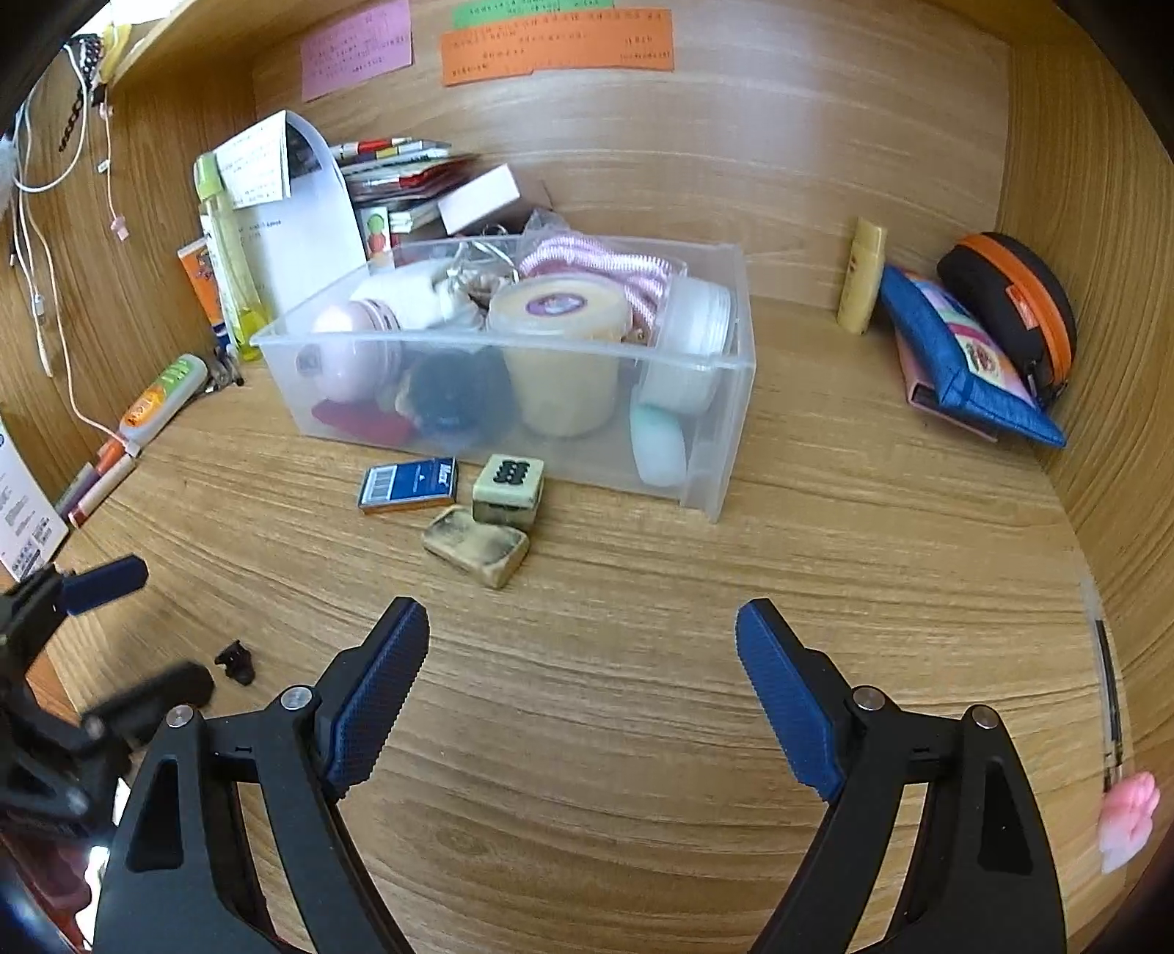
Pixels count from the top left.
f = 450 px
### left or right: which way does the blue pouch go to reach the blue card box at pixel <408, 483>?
left

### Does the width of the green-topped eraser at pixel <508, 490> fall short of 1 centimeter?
no

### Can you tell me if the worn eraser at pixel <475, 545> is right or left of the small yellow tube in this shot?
left

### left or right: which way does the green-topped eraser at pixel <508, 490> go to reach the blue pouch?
right

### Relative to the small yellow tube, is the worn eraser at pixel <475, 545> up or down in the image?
down

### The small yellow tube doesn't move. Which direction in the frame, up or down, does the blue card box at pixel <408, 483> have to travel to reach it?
up

